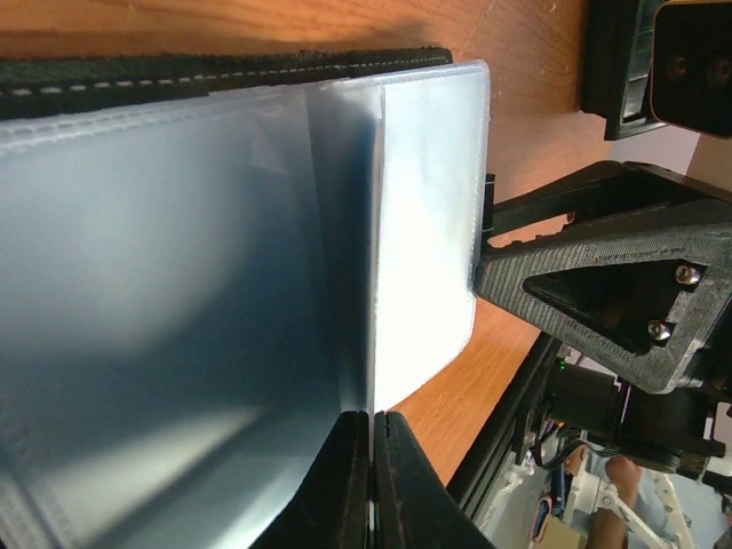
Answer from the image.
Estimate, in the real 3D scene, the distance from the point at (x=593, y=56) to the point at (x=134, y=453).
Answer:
About 382 millimeters apart.
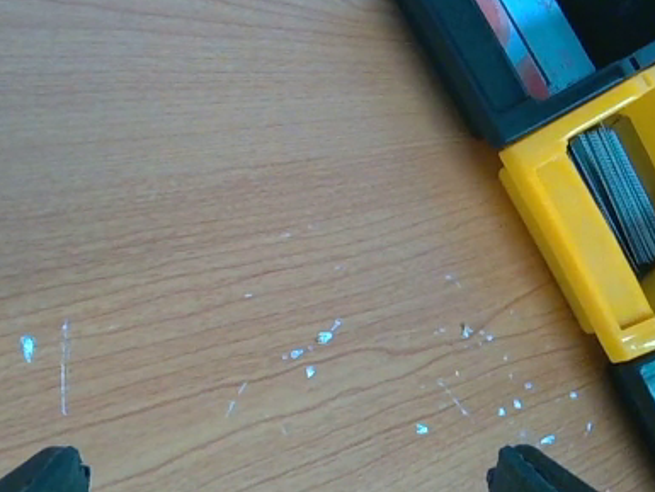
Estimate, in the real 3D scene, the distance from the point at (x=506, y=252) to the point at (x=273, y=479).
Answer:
About 182 millimeters apart.
